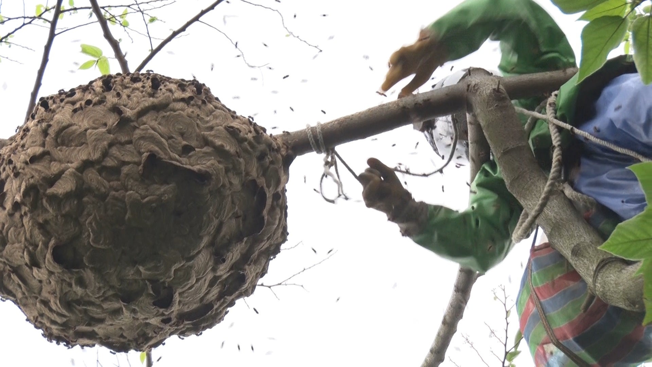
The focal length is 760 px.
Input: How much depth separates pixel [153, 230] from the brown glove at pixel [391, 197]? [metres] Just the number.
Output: 0.25
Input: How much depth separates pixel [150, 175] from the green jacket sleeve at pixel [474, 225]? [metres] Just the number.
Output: 0.34
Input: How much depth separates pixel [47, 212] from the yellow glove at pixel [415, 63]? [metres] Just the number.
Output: 0.34
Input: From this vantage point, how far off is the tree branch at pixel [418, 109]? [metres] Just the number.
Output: 1.72
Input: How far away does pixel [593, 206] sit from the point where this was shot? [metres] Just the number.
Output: 1.59
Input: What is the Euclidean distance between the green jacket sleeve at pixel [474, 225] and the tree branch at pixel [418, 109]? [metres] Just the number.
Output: 0.36
